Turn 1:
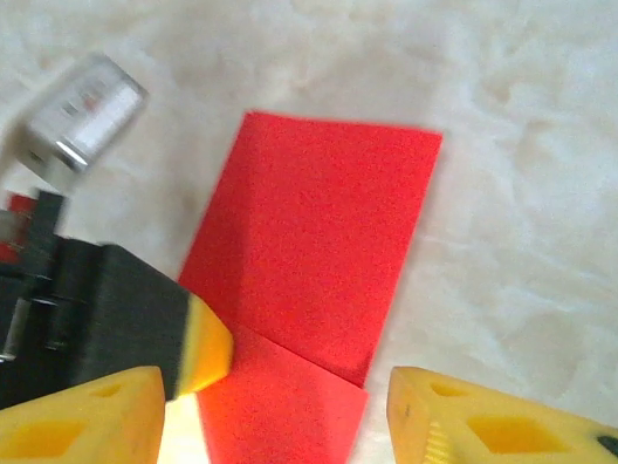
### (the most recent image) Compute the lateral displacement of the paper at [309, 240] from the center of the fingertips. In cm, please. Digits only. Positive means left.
-1.5

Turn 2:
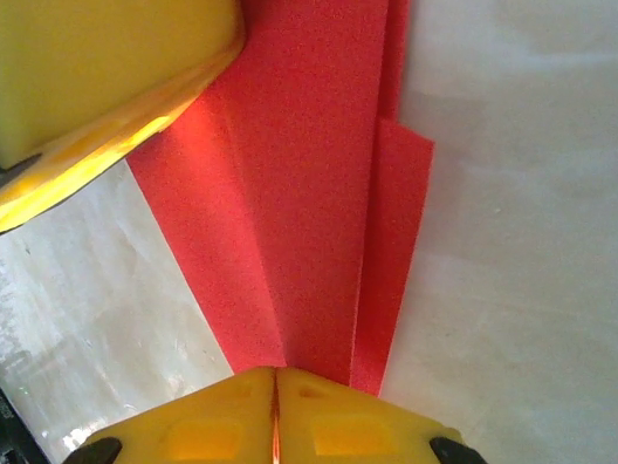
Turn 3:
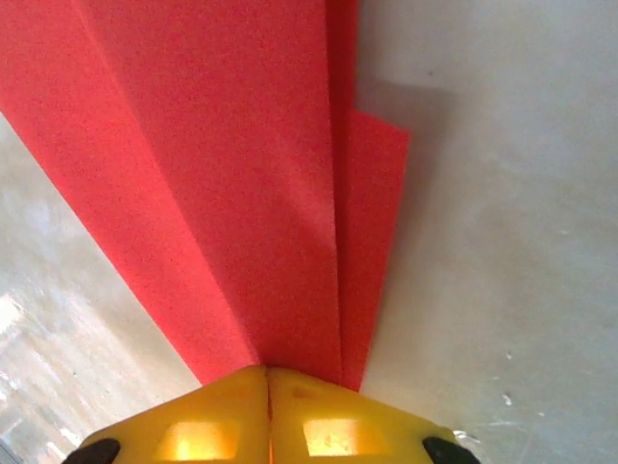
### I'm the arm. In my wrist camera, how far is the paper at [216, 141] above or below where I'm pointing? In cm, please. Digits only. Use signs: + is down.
-5.1

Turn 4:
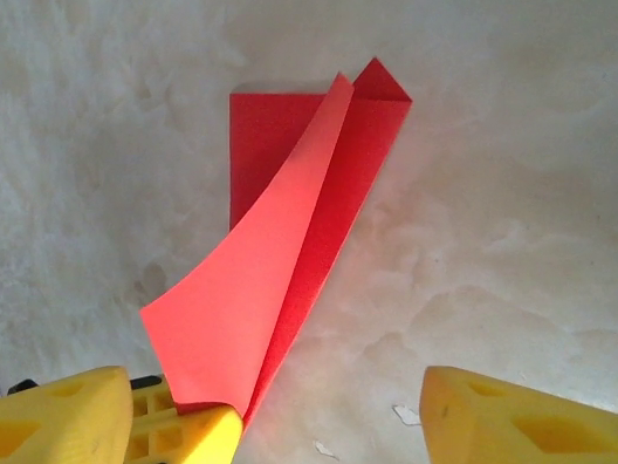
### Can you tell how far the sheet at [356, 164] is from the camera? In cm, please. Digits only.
15.0

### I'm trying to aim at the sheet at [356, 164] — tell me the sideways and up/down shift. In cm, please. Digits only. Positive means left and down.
(-2.6, -2.2)

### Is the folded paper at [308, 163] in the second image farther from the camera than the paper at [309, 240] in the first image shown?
No.

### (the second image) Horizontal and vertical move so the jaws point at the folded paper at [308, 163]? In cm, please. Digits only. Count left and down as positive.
(-0.5, -4.7)

